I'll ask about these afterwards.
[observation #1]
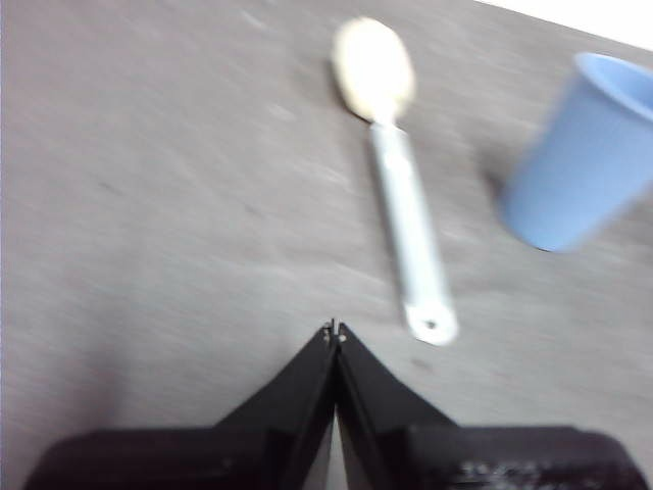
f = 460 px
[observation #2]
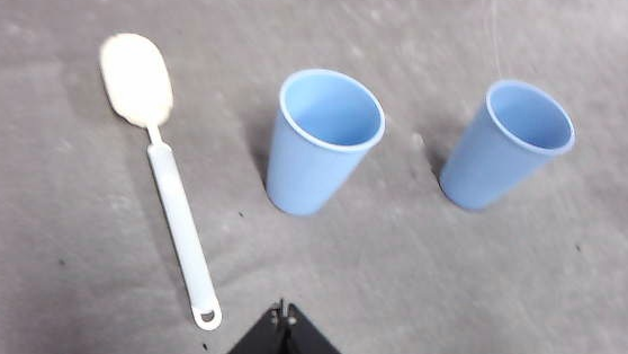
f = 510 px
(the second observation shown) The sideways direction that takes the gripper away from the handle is right.
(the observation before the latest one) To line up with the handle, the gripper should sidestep right.
